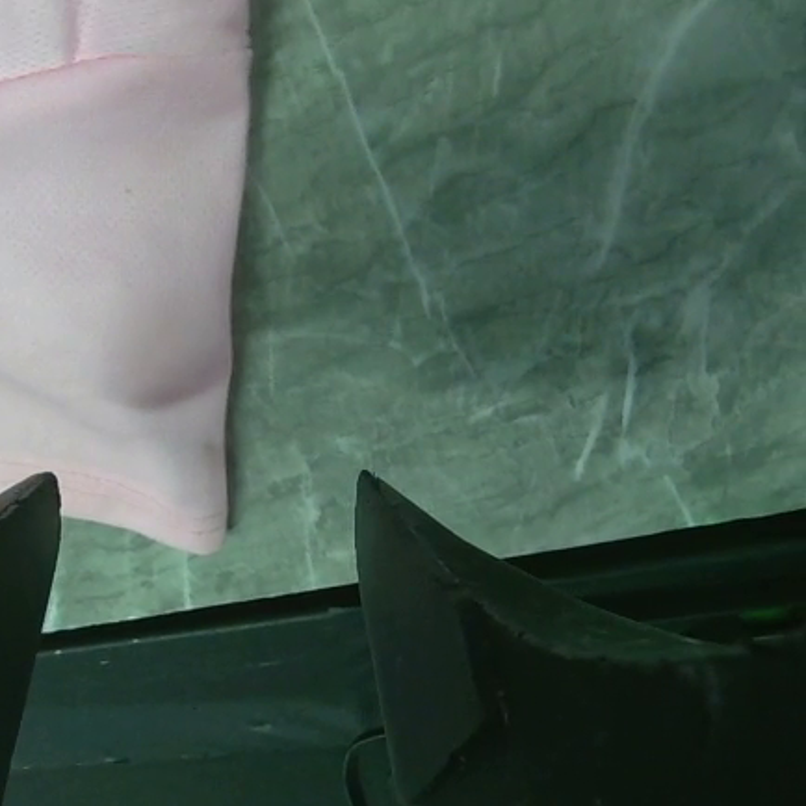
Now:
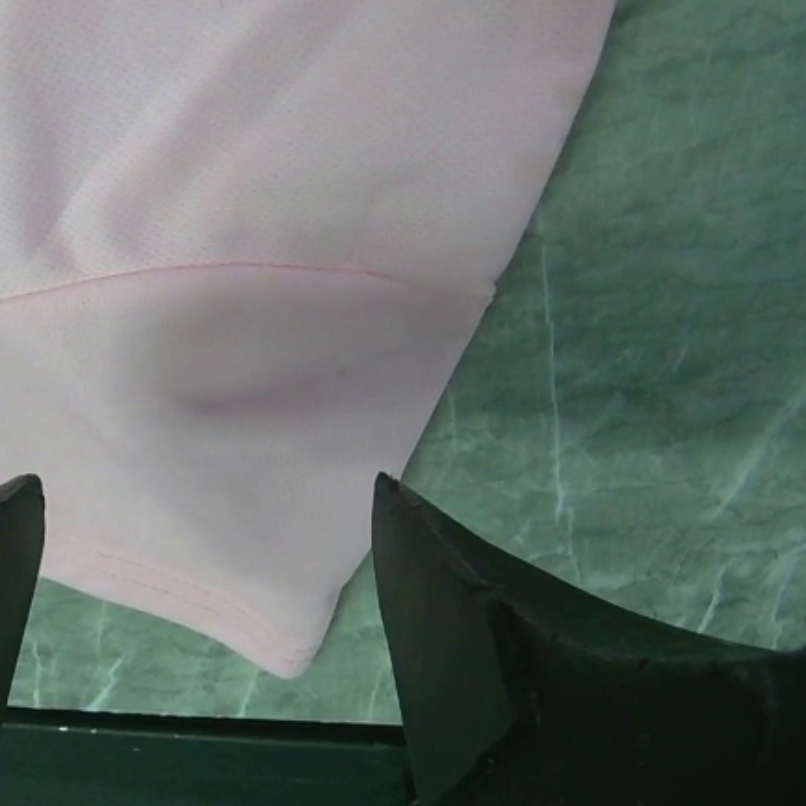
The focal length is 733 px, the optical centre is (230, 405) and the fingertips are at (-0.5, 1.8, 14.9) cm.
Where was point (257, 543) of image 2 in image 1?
[123, 412]
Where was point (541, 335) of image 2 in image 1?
[333, 91]
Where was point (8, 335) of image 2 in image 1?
out of view
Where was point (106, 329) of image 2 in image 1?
out of view
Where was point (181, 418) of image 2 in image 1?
out of view
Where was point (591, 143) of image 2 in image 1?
out of view
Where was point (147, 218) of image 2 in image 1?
out of view
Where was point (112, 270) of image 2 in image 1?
out of view
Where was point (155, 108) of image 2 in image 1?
out of view
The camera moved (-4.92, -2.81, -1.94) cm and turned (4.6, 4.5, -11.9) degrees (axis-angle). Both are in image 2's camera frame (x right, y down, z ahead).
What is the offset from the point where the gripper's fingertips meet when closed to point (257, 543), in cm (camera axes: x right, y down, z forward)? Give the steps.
In image 1: (123, 412)
Lens distortion: small
Without the rotation = (123, 412) rotated by (-4.6, -4.5, 11.9) degrees = (58, 442)
Disparity in x = 58 − 257 = -199 px
Pixels from centre = 58 − 230 = -172 px
Depth = (focal length × move right − pixels from centre × move ahead) / disparity = (733 × (-4.92) − (-172) × (-1.94)) / (-199) = (-3606.36 − 333.68) / (-199) = -3940.04 / (-199) = 19.8 cm
Right of the camera = (x − centre x) × depth / focal length = (257 − 230) × 19.8 / 733 = 0.7 cm
Down from the camera = (y − centre y) × depth / focal length = (543 − 405) × 19.8 / 733 = 3.7 cm
From the fingertips = (right, down, depth) − fingertips = (0.7, 3.7, 19.8) − (-0.5, 1.8, 14.9) = (1.2, 1.9, 4.9) cm
Between the fingers? no
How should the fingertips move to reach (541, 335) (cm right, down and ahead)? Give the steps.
In image 1: (333, 91)
Lens distortion: small
Without the rotation = (333, 91) rotated by (-4.6, -4.5, 11.9) degrees = (327, 182)
Disparity in x = 327 − 541 = -214 px
Pixels from centre = 327 − 230 = 97 px
Depth = (focal length × move right − pixels from centre × move ahead) / disparity = (733 × (-4.92) − 97 × (-1.94)) / (-214) = (-3606.36 − (-188.18)) / (-214) = -3418.18 / (-214) = 16.0 cm
Right of the camera = (x − centre x) × depth / focal length = (541 − 230) × 16.0 / 733 = 6.8 cm
Down from the camera = (y − centre y) × depth / focal length = (335 − 405) × 16.0 / 733 = -1.5 cm
From the fingertips = (right, down, depth) − fingertips = (6.8, -1.5, 16.0) − (-0.5, 1.8, 14.9) = (7.3, -3.3, 1.1) cm
Between the fingers? no
